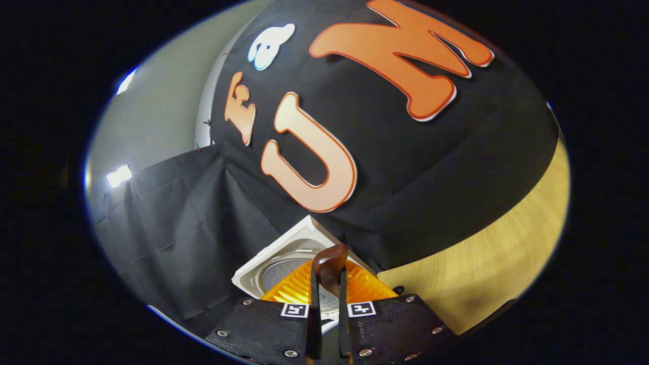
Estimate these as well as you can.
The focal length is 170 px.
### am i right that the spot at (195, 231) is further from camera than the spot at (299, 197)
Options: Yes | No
Yes

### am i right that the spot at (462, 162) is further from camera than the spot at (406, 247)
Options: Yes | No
No

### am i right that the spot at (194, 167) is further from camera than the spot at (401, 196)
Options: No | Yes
Yes

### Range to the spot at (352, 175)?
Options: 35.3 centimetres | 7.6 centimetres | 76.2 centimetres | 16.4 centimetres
35.3 centimetres

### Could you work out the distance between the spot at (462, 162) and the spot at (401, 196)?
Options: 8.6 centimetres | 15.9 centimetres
15.9 centimetres

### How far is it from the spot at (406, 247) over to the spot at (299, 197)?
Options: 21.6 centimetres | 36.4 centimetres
36.4 centimetres

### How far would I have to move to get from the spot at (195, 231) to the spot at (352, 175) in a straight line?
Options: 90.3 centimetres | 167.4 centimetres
90.3 centimetres

